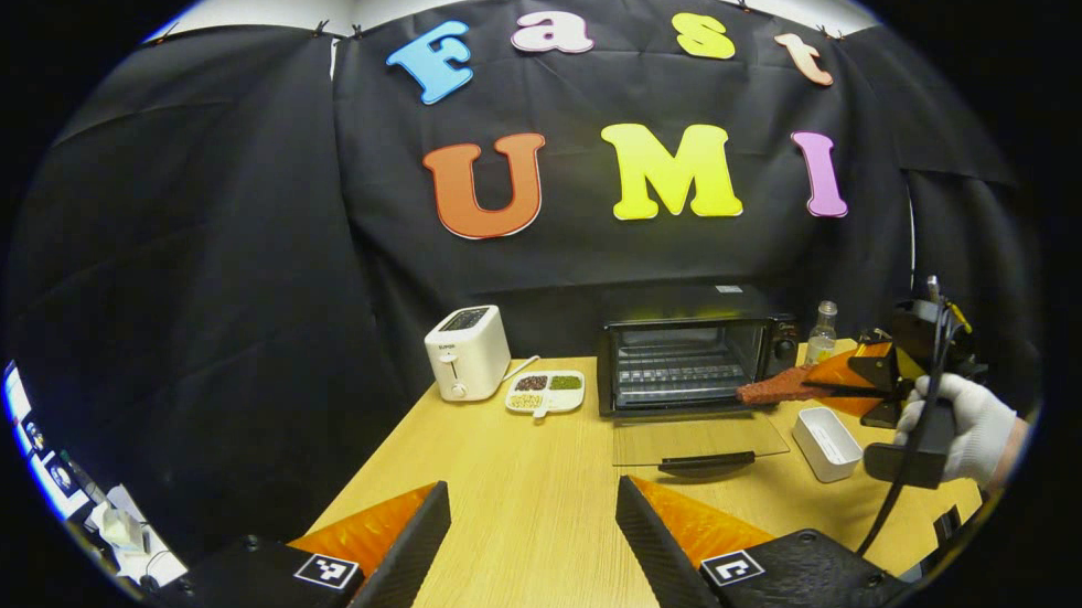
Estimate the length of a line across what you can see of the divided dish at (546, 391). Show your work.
Physical size: about 14.8 cm
Edge pixels: (507, 397), (584, 391)
Size in the image = sqrt((584 - 507)^2 + (397 - 391)^2) = 77 px
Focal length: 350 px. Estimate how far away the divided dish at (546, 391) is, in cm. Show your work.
Depth = focal length * physical size / size in the image = 350 * 14.8 / 77 = 67.3 cm
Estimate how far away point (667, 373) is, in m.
0.620
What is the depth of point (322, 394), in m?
0.756
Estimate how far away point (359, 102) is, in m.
0.628
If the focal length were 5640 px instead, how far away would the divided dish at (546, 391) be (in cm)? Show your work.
Depth = focal length * physical size / size in the image = 5640 * 14.8 / 77 = 1084.1 cm
